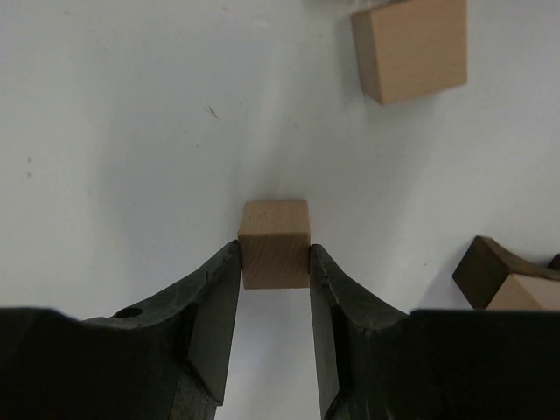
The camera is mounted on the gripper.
Distance (the spot at (60, 366), the light tan cube at (276, 242)):
0.104 m.
depth of the spot at (60, 366):
0.038 m.
farther object (the spot at (514, 254) | the light tan cube at (276, 242)):
The spot at (514, 254).
depth to the spot at (24, 117):
0.146 m.
lens-to-spot at (484, 147) distance:
0.155 m.
distance the spot at (484, 147) to the spot at (486, 134):
0.006 m.
measured distance the spot at (514, 254) to the spot at (532, 302):
0.053 m.
camera-to-spot at (486, 134) distance:
0.152 m.
